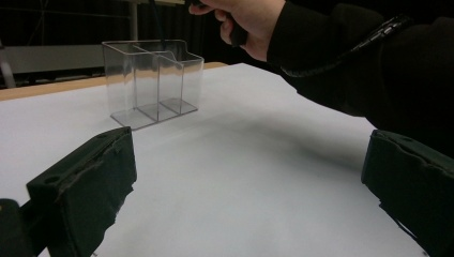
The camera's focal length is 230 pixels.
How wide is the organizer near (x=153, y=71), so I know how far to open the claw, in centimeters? Approx. 13.0 centimeters.
